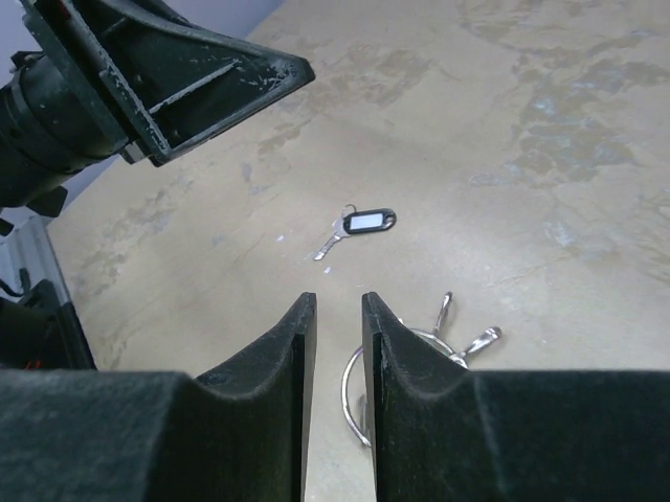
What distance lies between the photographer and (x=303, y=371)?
0.333 feet

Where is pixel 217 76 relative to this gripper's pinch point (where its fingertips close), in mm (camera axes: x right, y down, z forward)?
(-61, -105, 53)

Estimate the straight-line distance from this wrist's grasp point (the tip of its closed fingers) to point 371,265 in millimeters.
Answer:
196

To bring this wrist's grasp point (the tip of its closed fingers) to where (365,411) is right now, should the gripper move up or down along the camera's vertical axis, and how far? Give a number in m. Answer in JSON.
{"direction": "down", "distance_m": 0.091}

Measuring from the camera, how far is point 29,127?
0.705 ft

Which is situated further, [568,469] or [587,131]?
[587,131]

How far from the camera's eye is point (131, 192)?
578 millimetres

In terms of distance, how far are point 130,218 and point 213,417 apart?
1.875 ft

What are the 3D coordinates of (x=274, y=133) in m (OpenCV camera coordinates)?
(-0.082, -0.151, 0.502)

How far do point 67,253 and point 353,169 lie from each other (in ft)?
1.421

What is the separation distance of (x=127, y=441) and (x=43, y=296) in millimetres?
600

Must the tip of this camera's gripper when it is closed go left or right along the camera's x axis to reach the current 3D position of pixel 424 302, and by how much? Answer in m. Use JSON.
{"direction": "right", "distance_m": 0.062}

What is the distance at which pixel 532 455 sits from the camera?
0.099 ft

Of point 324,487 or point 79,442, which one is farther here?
point 324,487

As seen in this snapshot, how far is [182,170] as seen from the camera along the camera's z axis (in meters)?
0.549

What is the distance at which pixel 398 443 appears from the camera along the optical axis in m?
0.063

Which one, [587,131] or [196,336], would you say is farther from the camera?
[196,336]

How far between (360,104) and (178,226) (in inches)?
10.07

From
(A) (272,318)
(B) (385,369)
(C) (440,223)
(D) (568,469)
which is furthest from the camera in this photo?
(A) (272,318)

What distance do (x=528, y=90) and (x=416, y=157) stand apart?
11.6cm

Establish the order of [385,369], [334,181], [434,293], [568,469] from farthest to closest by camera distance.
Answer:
[334,181] > [434,293] > [385,369] > [568,469]

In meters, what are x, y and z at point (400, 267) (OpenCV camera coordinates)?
(0.047, 0.009, 0.330)

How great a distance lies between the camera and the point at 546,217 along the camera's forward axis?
30.0 cm

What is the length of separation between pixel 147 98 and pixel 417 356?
188mm

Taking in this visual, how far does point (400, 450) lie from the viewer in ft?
0.200

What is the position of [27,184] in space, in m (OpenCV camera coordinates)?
(-0.185, -0.042, 0.240)

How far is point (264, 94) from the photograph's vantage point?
20.8 cm
